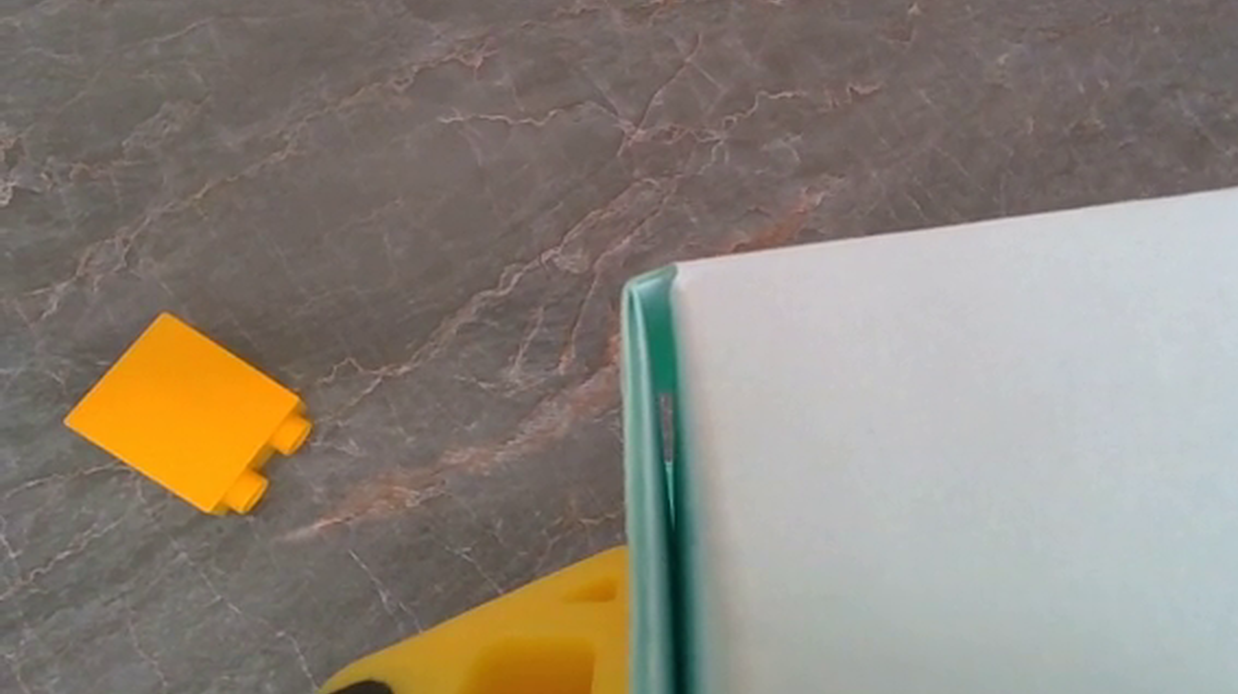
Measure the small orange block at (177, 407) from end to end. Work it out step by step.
Actual size ≈ 4.0 cm
Endpoints: (114, 367), (263, 463)
Apparent size = √((263 - 114)² + (463 - 367)²) = 177 px
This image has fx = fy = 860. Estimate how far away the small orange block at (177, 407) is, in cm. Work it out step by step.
Depth = focal length · actual size / apparent size = 860 · 4.0 / 177 = 19.4 cm
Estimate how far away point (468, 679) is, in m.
0.06
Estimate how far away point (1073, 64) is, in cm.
33.0
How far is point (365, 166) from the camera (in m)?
0.24
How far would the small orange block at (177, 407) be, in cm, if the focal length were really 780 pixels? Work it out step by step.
Depth = focal length · actual size / apparent size = 780 · 4.0 / 177 = 17.6 cm
